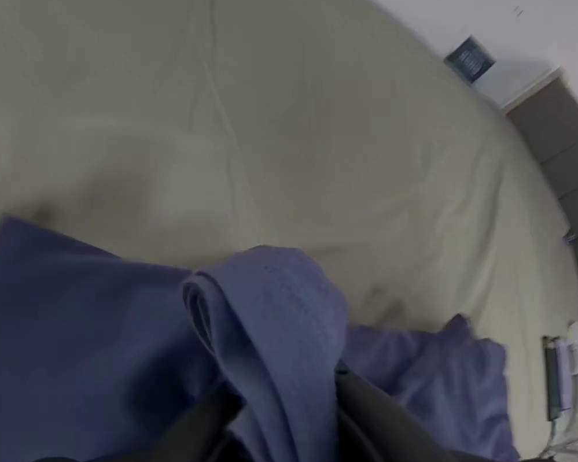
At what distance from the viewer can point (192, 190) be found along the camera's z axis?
0.688 feet

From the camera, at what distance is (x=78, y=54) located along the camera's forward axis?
0.19 m

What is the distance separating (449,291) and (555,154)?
97.5 centimetres

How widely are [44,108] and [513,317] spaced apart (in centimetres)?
60.5

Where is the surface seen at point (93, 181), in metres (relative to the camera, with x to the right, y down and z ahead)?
(-0.116, -0.028, 0.171)

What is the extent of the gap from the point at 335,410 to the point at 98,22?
0.31 metres

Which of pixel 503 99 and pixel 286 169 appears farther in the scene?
pixel 503 99

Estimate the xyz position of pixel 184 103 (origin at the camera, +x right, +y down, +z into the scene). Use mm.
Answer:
(-82, -97, 234)

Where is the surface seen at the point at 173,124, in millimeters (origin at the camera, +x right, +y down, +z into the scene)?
(-84, -76, 221)

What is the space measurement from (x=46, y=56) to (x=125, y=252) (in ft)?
0.54

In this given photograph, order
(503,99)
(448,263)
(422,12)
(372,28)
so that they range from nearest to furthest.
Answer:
(448,263) < (372,28) < (422,12) < (503,99)

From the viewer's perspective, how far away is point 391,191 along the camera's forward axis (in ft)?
1.13

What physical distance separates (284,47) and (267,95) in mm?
108

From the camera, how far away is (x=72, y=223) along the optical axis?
0.512 feet

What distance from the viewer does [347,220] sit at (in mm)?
283

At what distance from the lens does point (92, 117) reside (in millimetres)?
186

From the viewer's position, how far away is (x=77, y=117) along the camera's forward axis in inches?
7.06

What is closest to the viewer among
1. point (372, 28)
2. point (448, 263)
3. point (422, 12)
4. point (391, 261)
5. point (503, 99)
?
point (391, 261)

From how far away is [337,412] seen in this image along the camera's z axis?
7.9 centimetres

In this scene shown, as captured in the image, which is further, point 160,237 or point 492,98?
point 492,98

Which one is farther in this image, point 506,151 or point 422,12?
point 422,12

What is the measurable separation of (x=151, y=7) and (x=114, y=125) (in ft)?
0.53

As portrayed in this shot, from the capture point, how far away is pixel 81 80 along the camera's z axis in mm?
188
